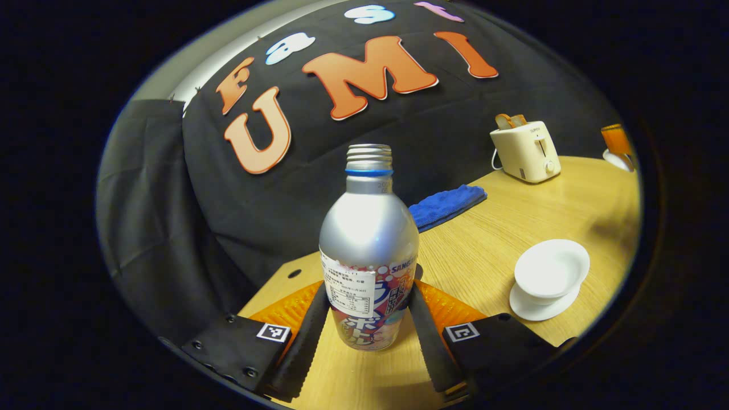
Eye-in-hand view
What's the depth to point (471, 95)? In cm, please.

Approximately 43.1cm

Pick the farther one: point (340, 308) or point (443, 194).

Point (443, 194)

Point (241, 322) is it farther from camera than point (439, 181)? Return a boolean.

False

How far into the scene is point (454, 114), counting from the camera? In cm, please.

Approximately 46.2cm

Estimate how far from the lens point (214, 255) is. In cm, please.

Approximately 51.9cm

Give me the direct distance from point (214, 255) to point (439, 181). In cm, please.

Approximately 89.0cm

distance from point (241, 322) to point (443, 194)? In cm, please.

Approximately 54.8cm

